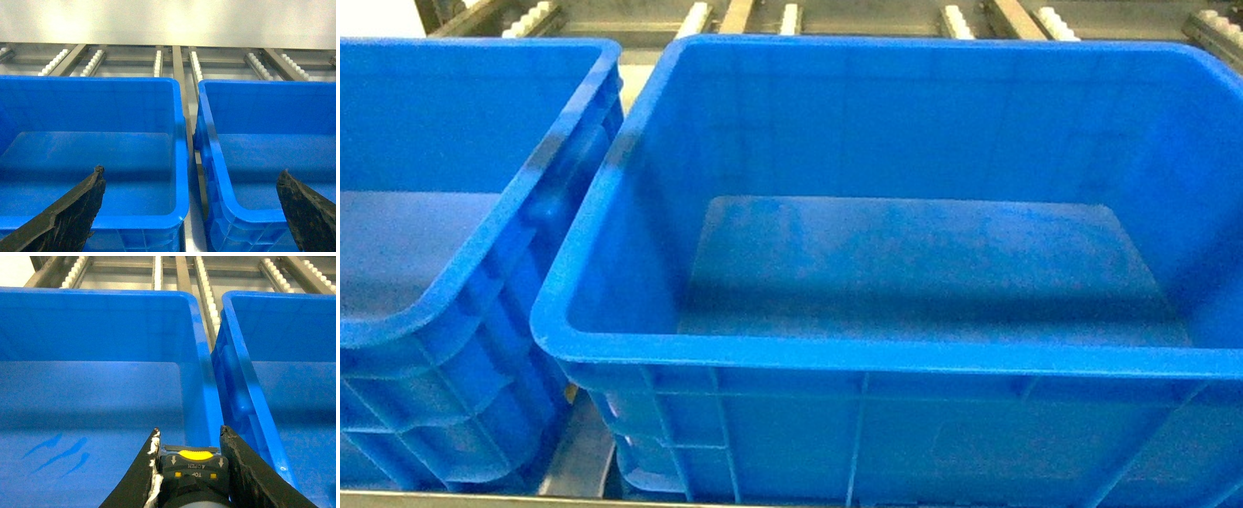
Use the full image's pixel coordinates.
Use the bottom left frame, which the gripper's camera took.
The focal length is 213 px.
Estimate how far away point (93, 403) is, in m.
0.398
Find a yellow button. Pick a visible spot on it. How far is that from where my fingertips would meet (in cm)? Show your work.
Where the fingertips would meet: pixel (191, 436), depth ≈ 10.0 cm
Yellow button: pixel (195, 454), depth ≈ 8.8 cm
Forward = object depth - fingertip depth = 8.8 - 10.0 = -1.2 cm
Right of the fingertips ≈ 0.1 cm
Down from the fingertips ≈ 0.5 cm
Straight-line distance = √(forward² + right² + down²) = √((-1.2)² + 0.1² + 0.5²) = 1.3 cm
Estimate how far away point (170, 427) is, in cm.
37.8
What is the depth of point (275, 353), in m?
0.457
